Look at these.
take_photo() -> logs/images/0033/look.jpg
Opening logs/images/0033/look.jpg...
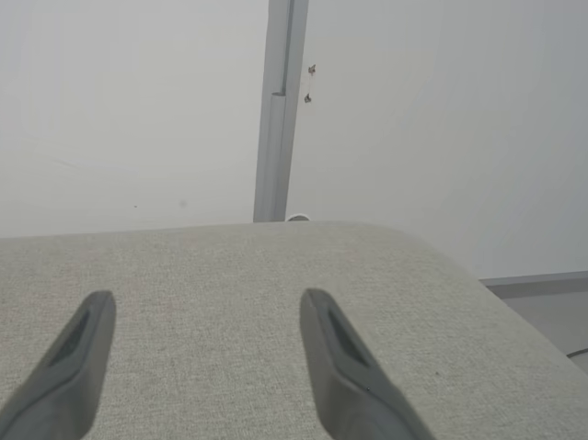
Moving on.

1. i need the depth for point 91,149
55.5 cm
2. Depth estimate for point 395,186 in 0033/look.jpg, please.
84.2 cm
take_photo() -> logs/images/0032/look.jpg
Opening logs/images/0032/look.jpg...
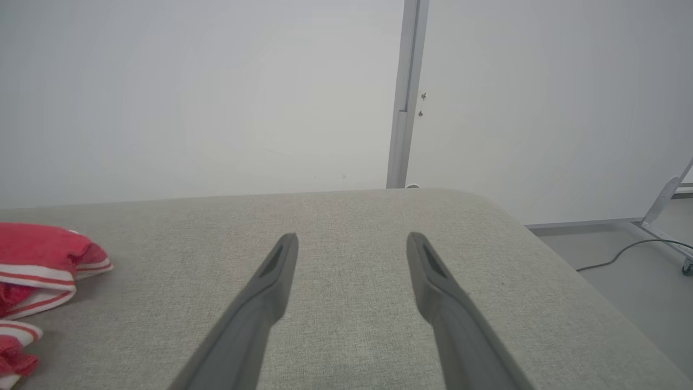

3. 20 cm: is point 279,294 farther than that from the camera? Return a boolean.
false
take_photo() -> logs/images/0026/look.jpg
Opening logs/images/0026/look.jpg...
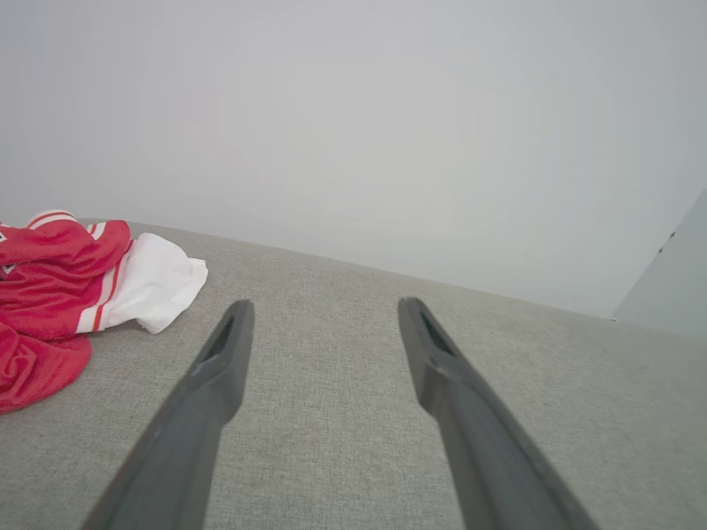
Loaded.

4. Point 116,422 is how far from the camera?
21.4 cm
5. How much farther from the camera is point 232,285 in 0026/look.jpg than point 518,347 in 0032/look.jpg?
15.3 cm
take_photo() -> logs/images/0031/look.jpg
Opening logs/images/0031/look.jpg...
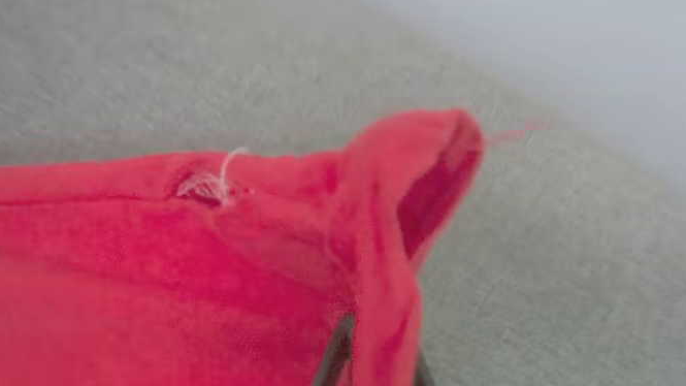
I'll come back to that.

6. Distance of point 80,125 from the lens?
23.6 cm
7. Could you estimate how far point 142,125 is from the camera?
23.7 cm
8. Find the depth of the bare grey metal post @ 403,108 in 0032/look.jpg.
63.9 cm
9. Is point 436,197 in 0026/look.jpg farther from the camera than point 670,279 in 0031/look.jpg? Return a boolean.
true
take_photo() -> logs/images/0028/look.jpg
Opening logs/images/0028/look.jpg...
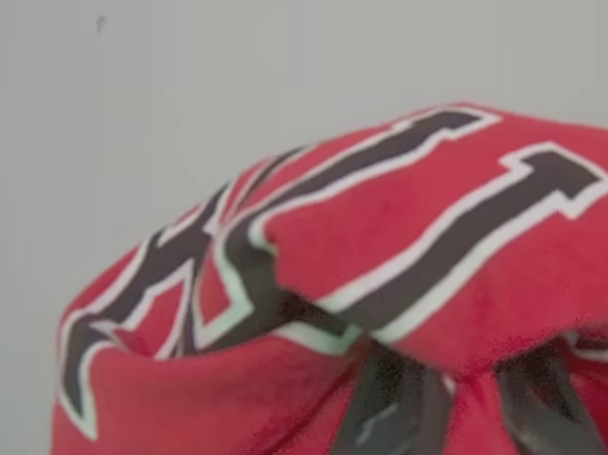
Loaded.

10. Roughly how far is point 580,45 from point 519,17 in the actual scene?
4.6 cm
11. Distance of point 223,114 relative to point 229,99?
1.0 cm
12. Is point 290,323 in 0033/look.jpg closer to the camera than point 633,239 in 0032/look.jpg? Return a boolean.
true
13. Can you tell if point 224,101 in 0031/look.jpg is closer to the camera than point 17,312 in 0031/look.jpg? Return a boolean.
false
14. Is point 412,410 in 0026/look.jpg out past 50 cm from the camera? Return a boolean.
false
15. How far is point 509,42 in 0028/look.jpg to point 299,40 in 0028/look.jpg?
12.6 cm
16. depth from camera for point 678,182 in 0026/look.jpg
66.5 cm
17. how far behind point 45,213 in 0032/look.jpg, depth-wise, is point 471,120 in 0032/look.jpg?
31.2 cm
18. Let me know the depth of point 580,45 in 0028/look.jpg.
40.8 cm
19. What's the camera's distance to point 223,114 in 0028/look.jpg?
42.2 cm
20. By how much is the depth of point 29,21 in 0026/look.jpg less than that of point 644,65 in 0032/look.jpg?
27.6 cm
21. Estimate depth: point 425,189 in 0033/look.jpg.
86.9 cm
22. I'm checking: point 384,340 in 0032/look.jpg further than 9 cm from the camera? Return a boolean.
true
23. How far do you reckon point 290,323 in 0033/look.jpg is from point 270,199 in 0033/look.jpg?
43.0 cm
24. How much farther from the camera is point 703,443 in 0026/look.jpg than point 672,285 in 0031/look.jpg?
9.7 cm
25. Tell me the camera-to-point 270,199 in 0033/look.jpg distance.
74.6 cm
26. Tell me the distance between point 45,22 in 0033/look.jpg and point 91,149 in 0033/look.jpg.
15.7 cm
